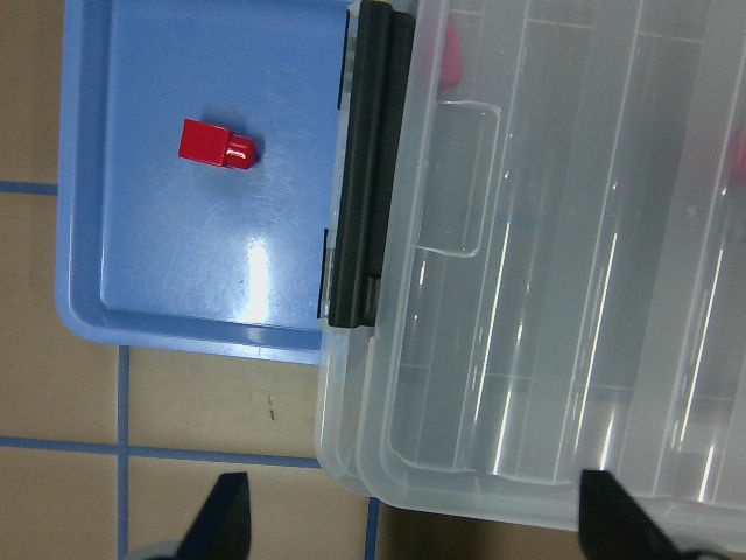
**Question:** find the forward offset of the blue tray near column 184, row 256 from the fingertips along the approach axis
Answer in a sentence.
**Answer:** Along the gripper's pointing direction, the blue tray lies ahead of the fingertips by 32 centimetres.

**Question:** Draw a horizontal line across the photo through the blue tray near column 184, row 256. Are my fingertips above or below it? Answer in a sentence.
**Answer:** In the photo, the fingertips are below the blue tray near column 184, row 256.

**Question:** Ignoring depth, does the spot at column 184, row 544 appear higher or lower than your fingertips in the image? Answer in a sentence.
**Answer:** The spot at column 184, row 544 is lower in the image.

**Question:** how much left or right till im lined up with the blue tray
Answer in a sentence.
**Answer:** To line the gripper up with the blue tray, it needs to move 18 centimetres left.

